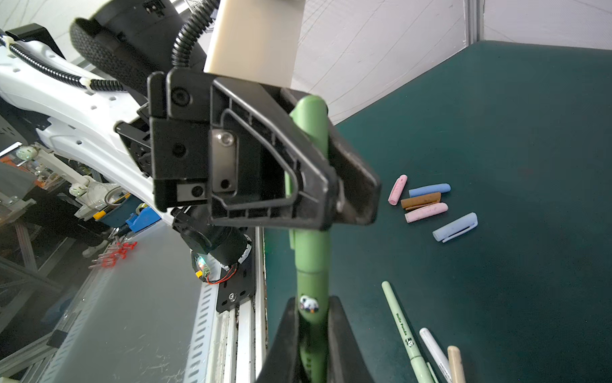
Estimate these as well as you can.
Prompt: What depth would a depth sensor at the camera report for the desk @ (504, 126)? No need to be exact. Answer in a sentence.
Response: Its depth is about 37 cm.

Prompt: Measure how far the desk @ (504, 126) and the point at (410, 351) are from each other. No need to be exact. Tell me briefly.
Response: About 38 cm, straight-line.

Prompt: What's the range from the camera to the point at (524, 169)? No need to be exact. Tell me briefly.
Response: Around 31 cm.

